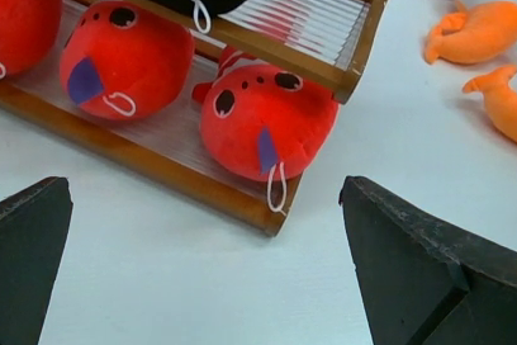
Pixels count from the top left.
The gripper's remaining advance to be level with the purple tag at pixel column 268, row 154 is 13.8 centimetres.
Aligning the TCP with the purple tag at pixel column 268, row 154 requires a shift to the right.
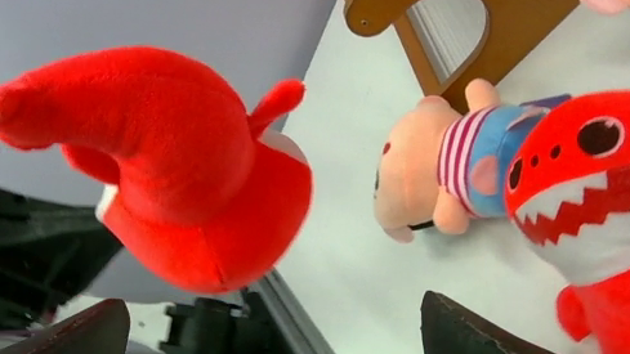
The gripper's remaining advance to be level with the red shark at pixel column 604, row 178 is 11.7 centimetres.
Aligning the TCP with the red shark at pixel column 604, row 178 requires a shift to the right.
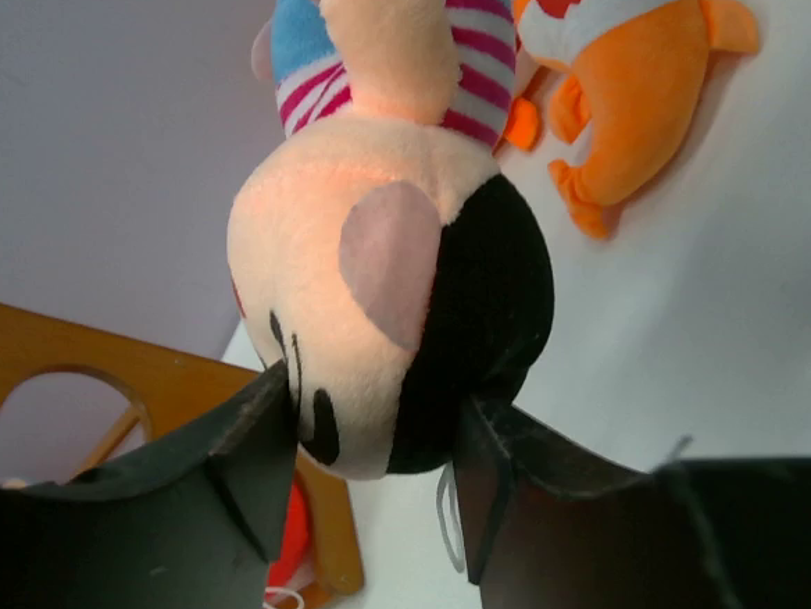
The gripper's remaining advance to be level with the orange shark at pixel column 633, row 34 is 23.7 centimetres.
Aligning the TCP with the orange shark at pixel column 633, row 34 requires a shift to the right.
